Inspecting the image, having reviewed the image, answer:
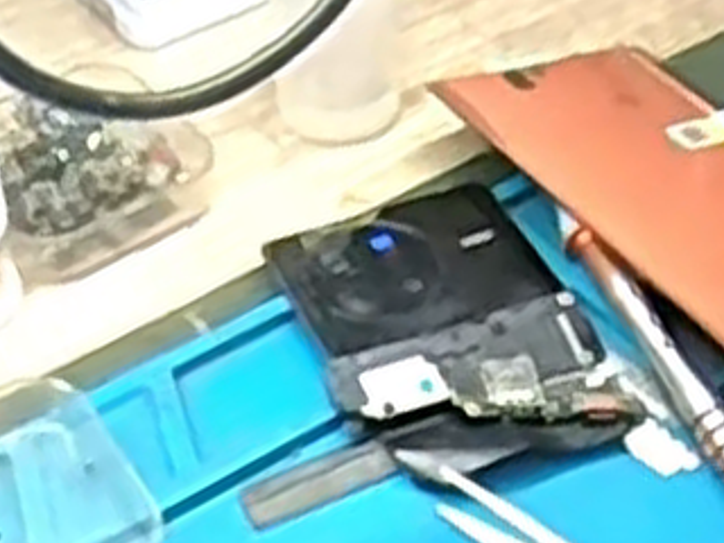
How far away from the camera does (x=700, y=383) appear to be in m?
0.38

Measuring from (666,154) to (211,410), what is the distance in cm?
14.1

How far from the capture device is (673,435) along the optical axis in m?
0.38

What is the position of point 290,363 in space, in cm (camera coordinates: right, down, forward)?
(-1.7, 2.2, 39.0)

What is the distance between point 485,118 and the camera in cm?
43.2

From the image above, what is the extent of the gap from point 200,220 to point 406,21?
10.5 cm

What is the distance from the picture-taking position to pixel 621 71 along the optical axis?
1.529ft

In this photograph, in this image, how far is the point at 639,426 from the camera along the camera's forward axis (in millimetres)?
379

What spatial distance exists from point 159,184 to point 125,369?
0.07 metres

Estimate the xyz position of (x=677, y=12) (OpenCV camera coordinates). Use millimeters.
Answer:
(96, -78, 510)

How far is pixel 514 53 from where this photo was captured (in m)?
0.49

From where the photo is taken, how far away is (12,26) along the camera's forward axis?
504 millimetres

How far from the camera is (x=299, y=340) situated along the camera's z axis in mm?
396

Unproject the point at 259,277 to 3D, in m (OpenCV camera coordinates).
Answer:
(-0.026, 0.001, 0.417)

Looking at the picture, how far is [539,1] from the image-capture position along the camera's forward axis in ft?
1.68
